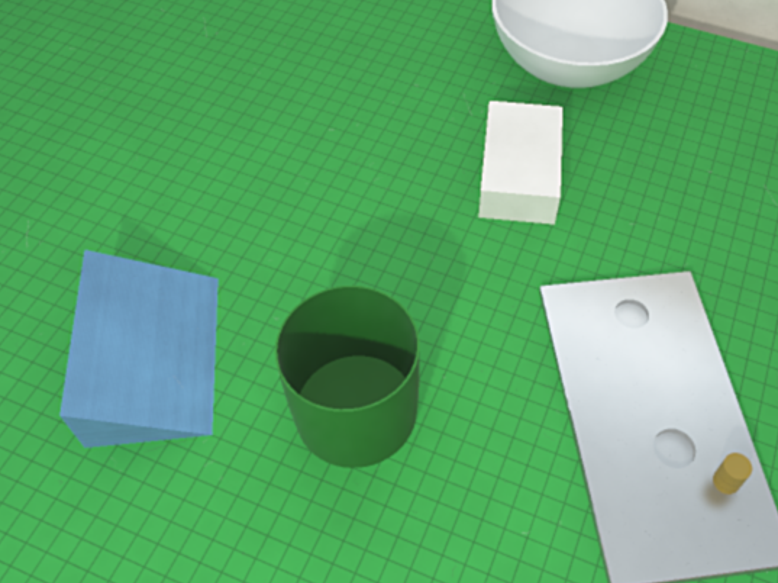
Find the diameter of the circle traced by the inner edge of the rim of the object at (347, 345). About 8.1 cm.
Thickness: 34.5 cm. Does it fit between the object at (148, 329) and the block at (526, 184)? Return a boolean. False
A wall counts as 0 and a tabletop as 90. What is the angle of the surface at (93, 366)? About 60°.
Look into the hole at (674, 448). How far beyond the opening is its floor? About 0.6 cm.
